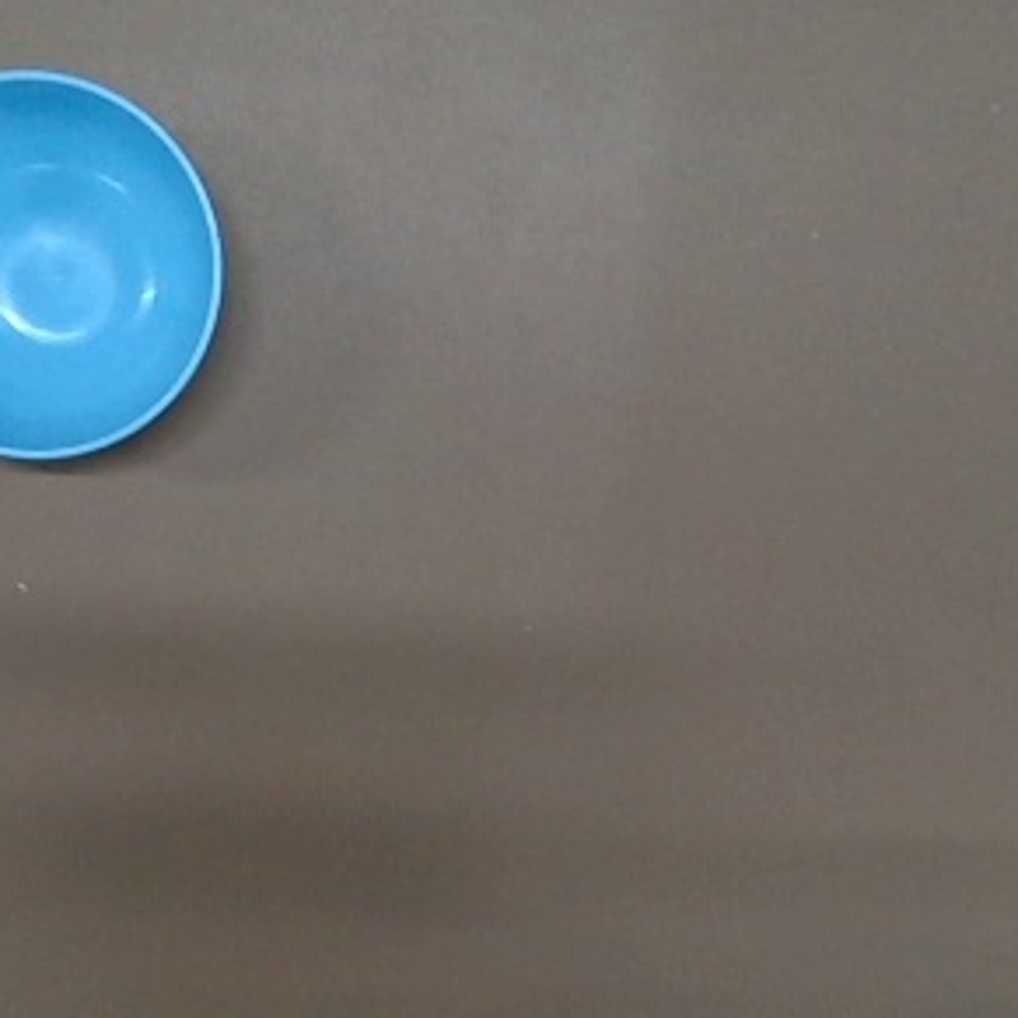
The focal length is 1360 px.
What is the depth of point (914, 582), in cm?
55.7
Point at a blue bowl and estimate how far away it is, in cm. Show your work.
Position in the image: (33, 260)
Edges: (33, 71), (33, 456)
Apparent span = 456 - 71 = 385 px
Real span: about 13.7 cm
Depth = focal length * real span / apparent span = 1360 * 13.7 / 385 = 48.4 cm
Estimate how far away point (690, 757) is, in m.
0.567
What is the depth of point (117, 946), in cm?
57.7
